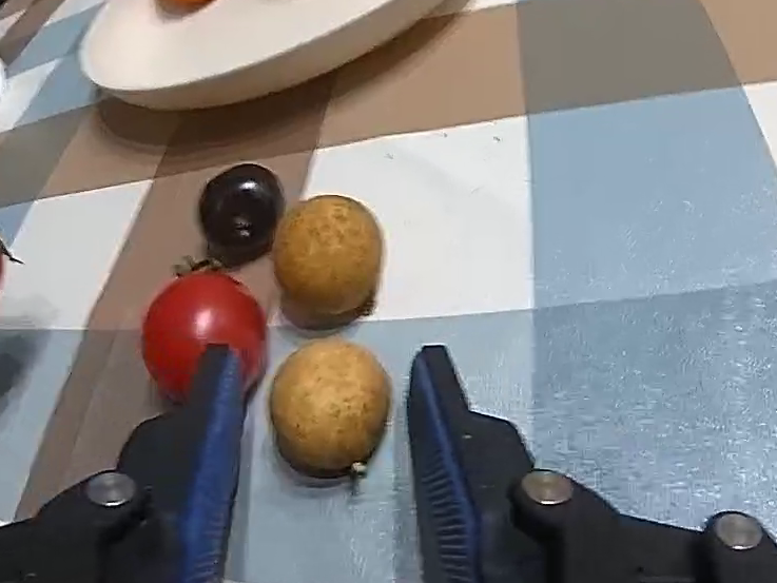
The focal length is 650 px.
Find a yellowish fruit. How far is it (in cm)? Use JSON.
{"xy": [329, 405], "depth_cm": 11.6}
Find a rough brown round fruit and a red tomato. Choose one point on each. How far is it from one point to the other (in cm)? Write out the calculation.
Rough brown round fruit: at (329, 244), depth ≈ 14.2 cm
Red tomato: at (206, 310), depth ≈ 13.9 cm
Gap in the image plane ≈ 3.0 cm
Depth gap = 14.2 - 13.9 = 0.3 cm
Total distance = √(gap in the image plane² + depth gap²) = √(3.0² + 0.3²) = 3.0 cm
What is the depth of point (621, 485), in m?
0.103
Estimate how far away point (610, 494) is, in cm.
10.3
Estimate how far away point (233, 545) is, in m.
0.125
